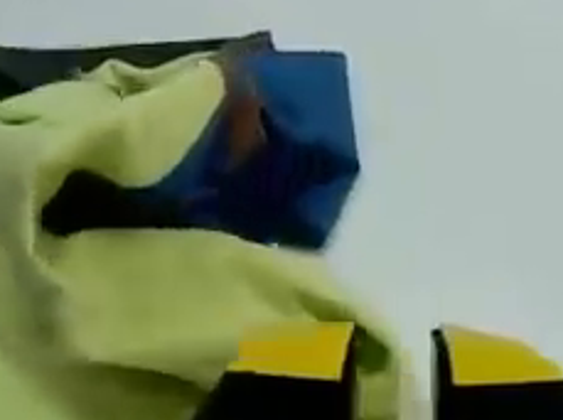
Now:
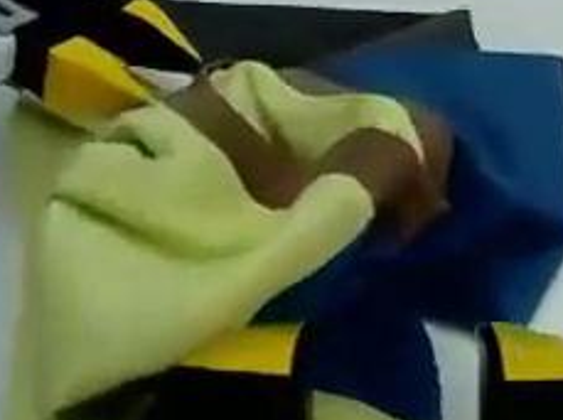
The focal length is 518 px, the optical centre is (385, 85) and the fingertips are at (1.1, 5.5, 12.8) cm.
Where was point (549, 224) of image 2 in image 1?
[337, 159]
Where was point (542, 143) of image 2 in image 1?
[328, 112]
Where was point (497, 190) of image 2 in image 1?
[293, 140]
